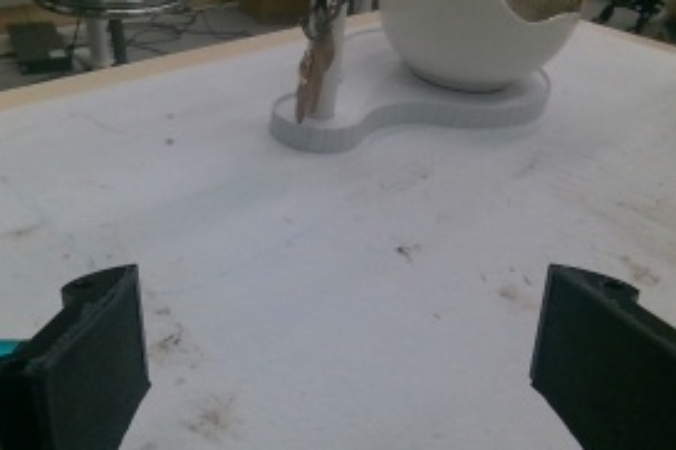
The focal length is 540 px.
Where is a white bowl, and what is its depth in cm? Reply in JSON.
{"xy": [469, 45], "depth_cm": 33.8}
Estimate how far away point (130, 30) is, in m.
2.22
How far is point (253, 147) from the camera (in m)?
0.32
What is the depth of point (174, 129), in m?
0.33
